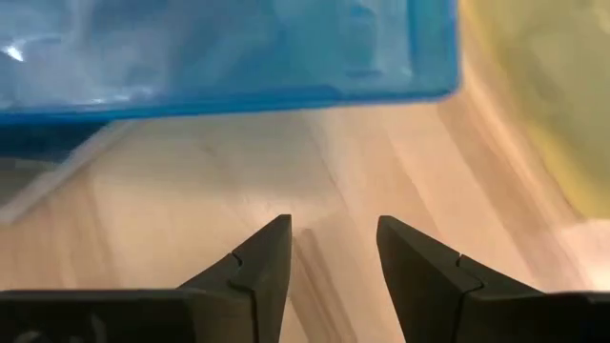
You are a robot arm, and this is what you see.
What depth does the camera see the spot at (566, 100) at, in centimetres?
Approximately 19cm.
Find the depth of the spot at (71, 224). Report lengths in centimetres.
Approximately 11cm.
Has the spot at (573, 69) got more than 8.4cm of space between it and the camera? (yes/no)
Yes.
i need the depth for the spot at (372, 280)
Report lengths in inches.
Approximately 6in.
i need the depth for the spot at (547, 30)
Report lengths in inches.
Approximately 7in.
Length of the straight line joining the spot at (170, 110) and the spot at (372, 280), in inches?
Approximately 4in.
